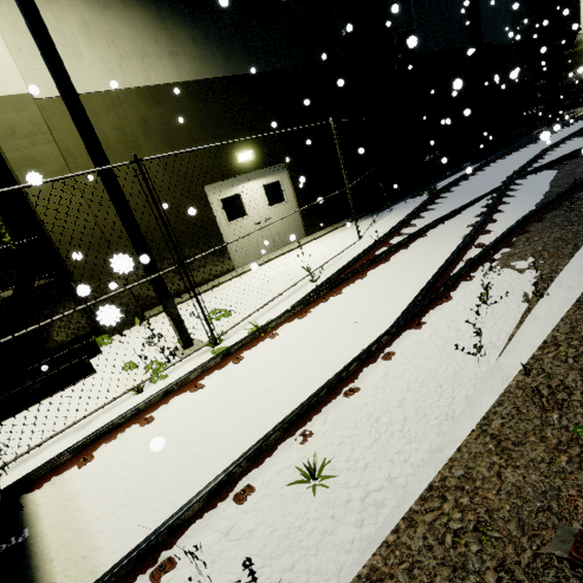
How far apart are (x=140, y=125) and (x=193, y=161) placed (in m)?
1.44

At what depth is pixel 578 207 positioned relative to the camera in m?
7.34

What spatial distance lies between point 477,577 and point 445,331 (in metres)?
2.81

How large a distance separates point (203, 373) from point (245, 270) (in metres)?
6.35

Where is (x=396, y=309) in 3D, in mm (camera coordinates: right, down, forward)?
(1536, 277, 5371)

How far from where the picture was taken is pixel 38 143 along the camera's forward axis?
828cm

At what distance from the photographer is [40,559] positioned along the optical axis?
10.1ft

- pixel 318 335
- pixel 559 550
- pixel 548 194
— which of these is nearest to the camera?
pixel 559 550

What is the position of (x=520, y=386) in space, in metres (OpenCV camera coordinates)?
(2.16, 0.90, 3.33)

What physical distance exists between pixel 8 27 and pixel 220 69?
4595 mm

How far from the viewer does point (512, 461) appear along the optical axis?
8.44 feet

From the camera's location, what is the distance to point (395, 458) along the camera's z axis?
9.69 feet

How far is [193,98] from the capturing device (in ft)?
34.9

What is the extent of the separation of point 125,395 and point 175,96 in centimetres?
790

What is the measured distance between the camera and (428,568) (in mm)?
2107

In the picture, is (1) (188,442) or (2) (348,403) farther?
(1) (188,442)

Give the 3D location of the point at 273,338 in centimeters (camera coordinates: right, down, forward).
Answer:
(-25, 74, 571)

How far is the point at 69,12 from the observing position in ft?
29.4

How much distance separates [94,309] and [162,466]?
6283mm

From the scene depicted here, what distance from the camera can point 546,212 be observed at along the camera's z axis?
744 centimetres

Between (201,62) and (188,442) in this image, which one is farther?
(201,62)

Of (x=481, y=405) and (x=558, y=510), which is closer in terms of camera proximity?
(x=558, y=510)

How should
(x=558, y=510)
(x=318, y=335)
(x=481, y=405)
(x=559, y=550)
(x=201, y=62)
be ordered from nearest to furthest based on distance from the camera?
(x=559, y=550) → (x=558, y=510) → (x=481, y=405) → (x=318, y=335) → (x=201, y=62)
